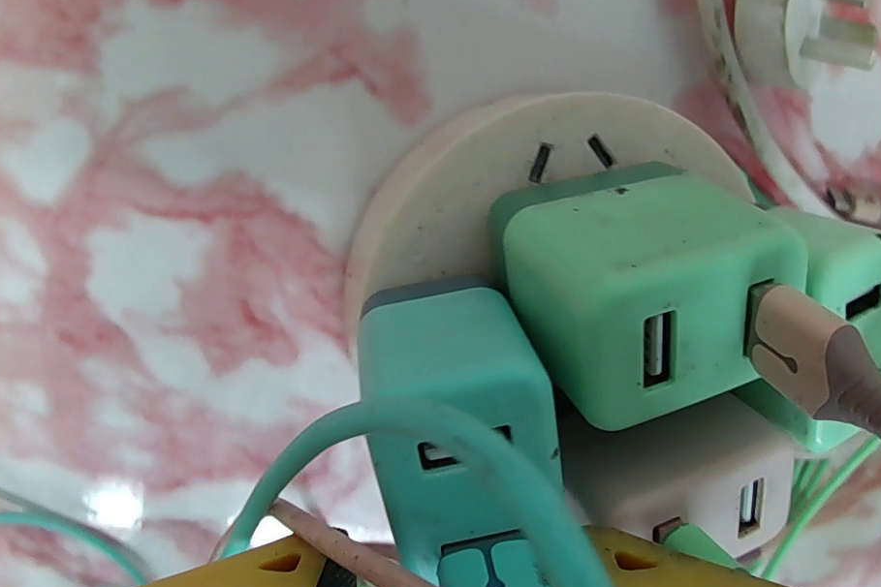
[request] Looking through the gripper camera, what's the vertical distance between the gripper's aim line and the teal plug seen at column 633, row 267, in metres? Tell me briefly.
[reply] Around 0.037 meters up, I think.
[request] Compute the lateral displacement of the teal plug seen at column 633, row 267 from the center of the fingertips. Answer in metres. Tell me briefly.
[reply] Something like 0.031 meters right.
[request] remaining end effector advance to the teal plug seen at column 633, row 267, in metres? Tell me briefly.
[reply] 0.015 meters from the fingertips.
